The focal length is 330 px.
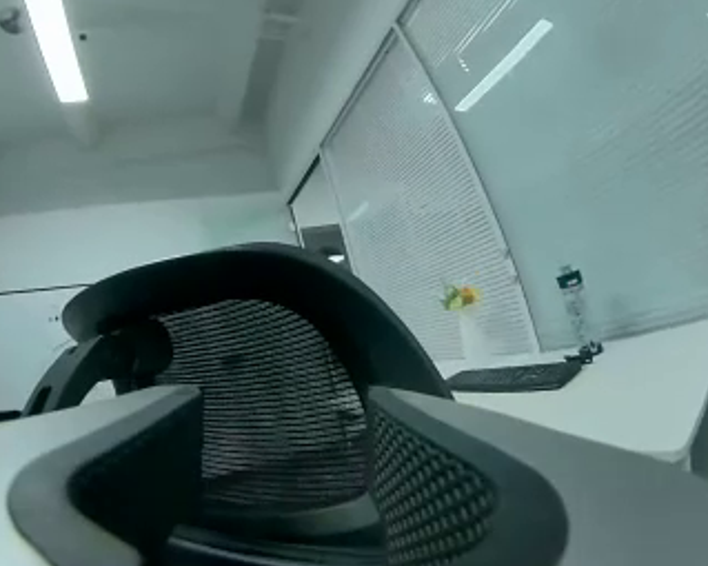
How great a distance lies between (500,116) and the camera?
110.8 centimetres

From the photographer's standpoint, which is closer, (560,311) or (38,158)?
(560,311)

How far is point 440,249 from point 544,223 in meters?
0.516

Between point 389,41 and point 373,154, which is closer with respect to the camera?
point 389,41

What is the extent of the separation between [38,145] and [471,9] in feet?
11.902

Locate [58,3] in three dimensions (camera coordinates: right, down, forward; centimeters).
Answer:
(-138.7, -134.6, 87.0)

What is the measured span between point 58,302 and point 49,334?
0.239 meters

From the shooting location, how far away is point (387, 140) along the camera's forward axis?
5.516ft

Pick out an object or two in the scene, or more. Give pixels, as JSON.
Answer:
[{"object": "desk", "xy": [613, 385]}, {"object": "chair", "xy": [258, 385]}]

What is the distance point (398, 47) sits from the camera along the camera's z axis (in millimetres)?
1420

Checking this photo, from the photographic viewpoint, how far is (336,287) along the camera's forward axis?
17.3 centimetres

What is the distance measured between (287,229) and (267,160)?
0.794 metres

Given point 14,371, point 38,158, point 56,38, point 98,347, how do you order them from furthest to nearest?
point 38,158 → point 14,371 → point 56,38 → point 98,347

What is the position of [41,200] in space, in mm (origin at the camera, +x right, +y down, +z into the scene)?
(-2752, -653, 2104)

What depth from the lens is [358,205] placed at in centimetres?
205.4

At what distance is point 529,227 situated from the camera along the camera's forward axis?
3.714 ft

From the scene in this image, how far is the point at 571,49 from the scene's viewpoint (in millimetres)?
816

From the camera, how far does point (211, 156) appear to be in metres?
2.939
